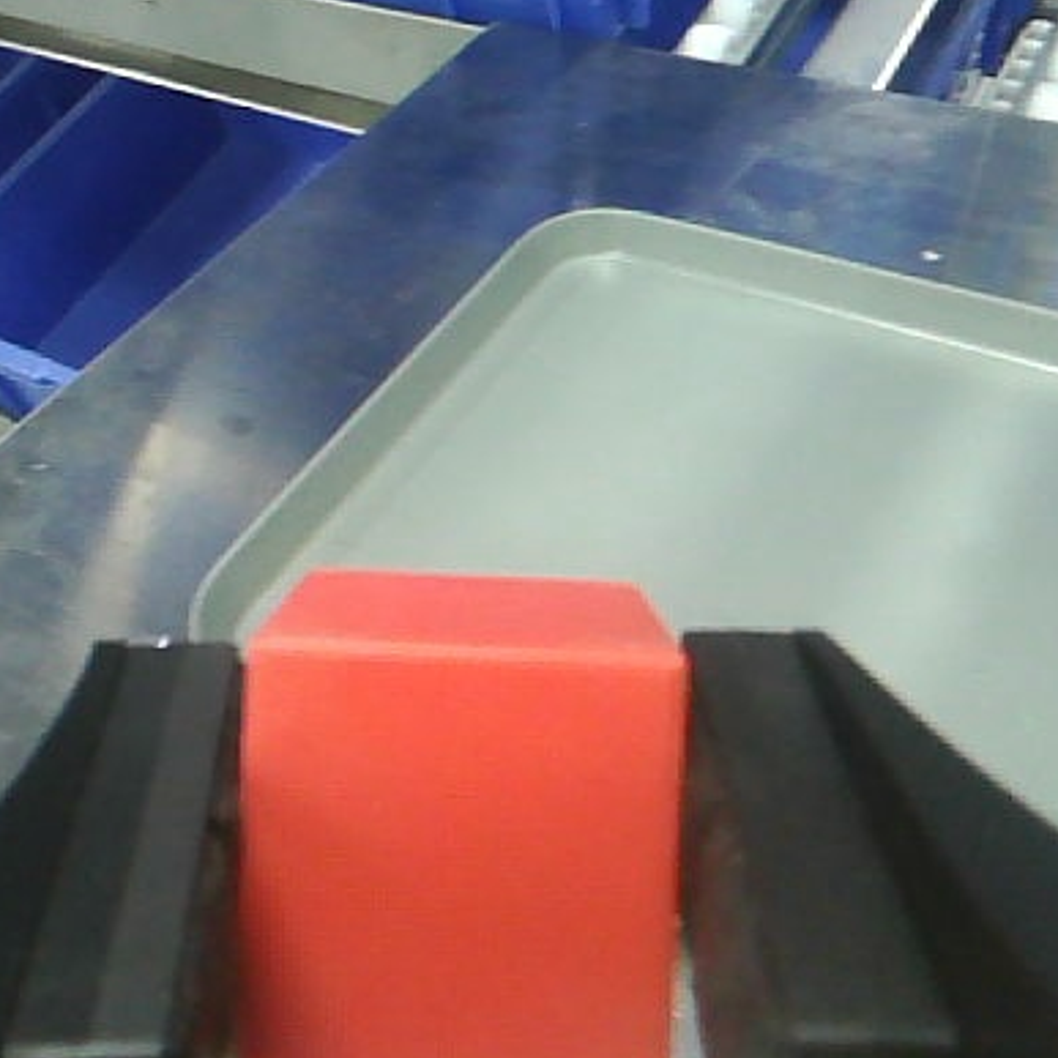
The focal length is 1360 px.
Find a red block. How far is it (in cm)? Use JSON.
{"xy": [460, 788], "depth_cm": 9.9}
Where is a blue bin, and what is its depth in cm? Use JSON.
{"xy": [148, 176], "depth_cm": 141.6}
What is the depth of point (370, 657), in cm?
9.8
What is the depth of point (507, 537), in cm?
40.1
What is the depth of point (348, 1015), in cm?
10.2
